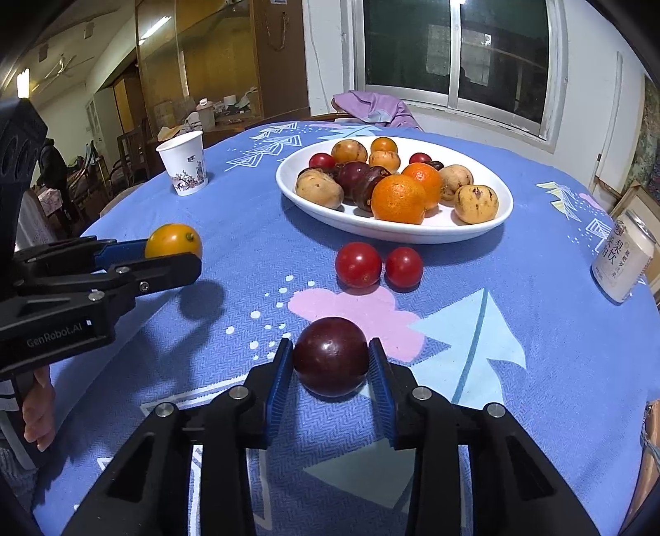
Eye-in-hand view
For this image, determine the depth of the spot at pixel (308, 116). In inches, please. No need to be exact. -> 50 inches
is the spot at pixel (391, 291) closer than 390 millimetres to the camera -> yes
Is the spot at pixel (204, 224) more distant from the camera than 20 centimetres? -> yes
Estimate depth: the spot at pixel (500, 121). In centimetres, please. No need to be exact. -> 92 centimetres
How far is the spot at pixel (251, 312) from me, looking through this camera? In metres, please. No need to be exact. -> 0.17 metres
